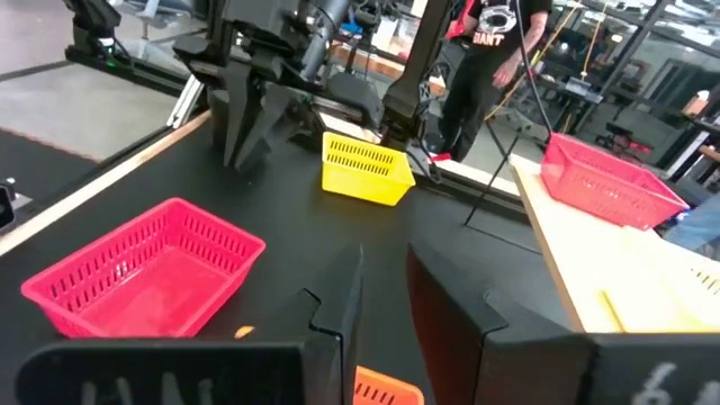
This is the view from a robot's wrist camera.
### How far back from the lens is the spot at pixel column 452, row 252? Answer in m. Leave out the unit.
0.567

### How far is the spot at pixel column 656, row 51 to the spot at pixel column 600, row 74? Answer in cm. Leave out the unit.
51.9

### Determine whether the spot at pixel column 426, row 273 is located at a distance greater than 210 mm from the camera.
nope

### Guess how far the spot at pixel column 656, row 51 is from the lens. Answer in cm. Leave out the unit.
366.2

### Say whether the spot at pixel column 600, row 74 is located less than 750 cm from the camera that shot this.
yep

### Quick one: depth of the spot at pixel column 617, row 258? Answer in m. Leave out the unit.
0.391

